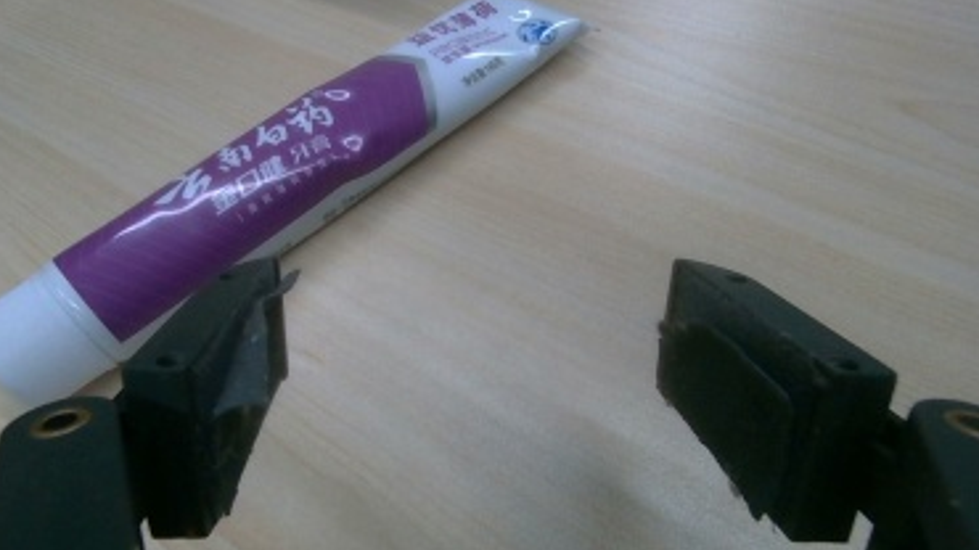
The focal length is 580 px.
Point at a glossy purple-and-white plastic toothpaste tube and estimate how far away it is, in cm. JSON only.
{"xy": [67, 326], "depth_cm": 12.9}
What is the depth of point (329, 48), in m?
0.21
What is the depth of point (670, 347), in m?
0.09
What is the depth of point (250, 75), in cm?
21.0
